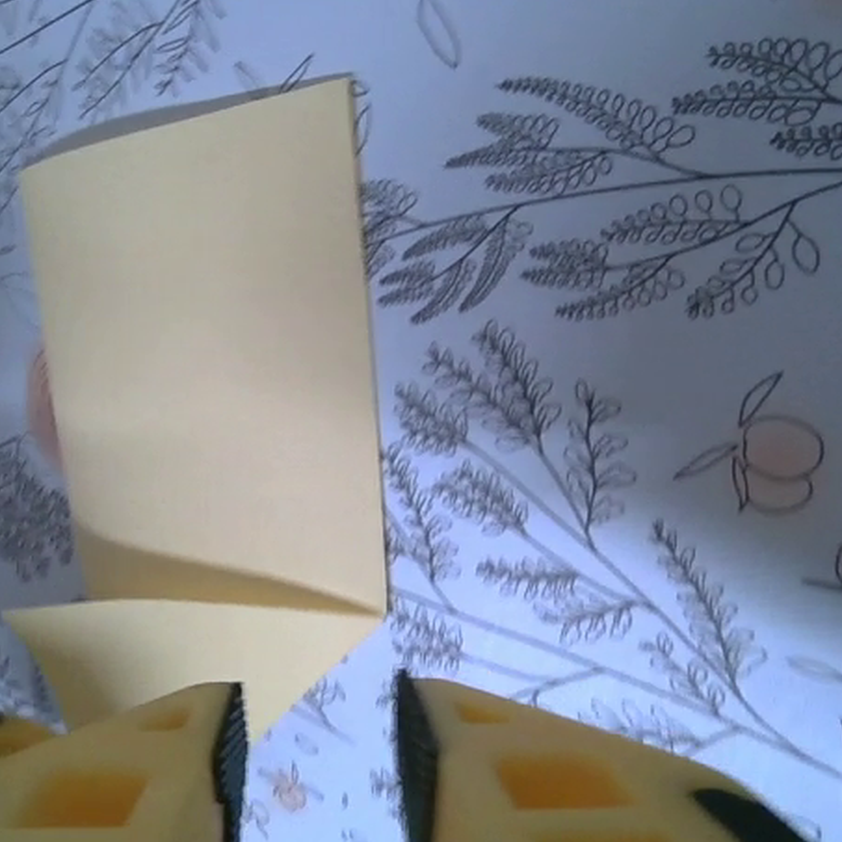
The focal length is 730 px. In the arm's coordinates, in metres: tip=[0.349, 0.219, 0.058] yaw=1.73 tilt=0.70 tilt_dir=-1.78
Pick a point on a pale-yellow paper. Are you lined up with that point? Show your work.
Pale-yellow paper: pixel (194, 231)
Where the gripper would land if lowered straight down: (482, 589)
Offset right in the picture ≈ -0.066 m
Offset up in the picture ≈ 0.065 m
Picture right, in the arm's axes = (cos(yaw), sin(yaw)) = (cos(1.73), sin(1.73)) = (-0.159, 0.987)
Picture up, in the arm's axes = (-sin(yaw), cos(yaw)) = (-0.987, -0.159)
Move = offset right * picture right + offset up * picture up = -0.066 * (-0.159, 0.987) + 0.065 * (-0.987, -0.159) = (-0.054, -0.075) m
Goal = tip + move = (0.349, 0.219) + (-0.054, -0.075) = (0.295, 0.144) m
Distance to move = sqrt((-0.054)^2 + (-0.075)^2) = 0.092 m
Lined up (within 0.02 m)? 0.092 >= 0.02, so no
